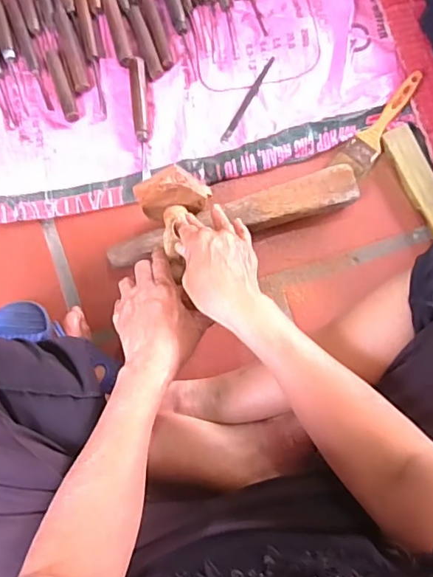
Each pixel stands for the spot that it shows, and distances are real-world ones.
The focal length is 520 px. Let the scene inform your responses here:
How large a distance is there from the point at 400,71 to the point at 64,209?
0.490 metres

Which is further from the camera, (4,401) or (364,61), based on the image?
(364,61)

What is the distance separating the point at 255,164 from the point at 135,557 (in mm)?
510

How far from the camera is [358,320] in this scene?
541 millimetres

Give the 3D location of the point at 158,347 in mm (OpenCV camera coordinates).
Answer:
(-58, 60, 519)

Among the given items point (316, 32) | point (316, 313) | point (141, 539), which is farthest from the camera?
point (316, 32)

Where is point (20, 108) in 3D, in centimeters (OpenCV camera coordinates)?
(-26.1, -23.4, 74.7)

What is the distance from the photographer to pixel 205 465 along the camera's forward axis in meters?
0.554

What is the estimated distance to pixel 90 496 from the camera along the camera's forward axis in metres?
0.430

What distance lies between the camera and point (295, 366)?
472mm

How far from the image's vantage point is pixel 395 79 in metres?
0.751

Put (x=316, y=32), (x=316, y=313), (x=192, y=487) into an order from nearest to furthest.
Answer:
(x=192, y=487), (x=316, y=313), (x=316, y=32)

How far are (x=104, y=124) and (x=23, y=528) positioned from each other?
0.526 m

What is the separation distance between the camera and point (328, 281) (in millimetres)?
707

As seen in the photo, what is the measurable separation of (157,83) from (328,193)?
0.276 m

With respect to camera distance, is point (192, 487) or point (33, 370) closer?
point (33, 370)

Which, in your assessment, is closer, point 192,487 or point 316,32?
point 192,487

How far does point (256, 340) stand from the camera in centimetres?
49.0

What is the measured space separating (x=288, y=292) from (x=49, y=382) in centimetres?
33.7

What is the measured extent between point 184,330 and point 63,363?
127 millimetres

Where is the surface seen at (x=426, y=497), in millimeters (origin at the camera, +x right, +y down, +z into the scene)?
(165, 164, 383)

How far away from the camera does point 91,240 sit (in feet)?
2.316

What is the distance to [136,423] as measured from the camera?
475 millimetres
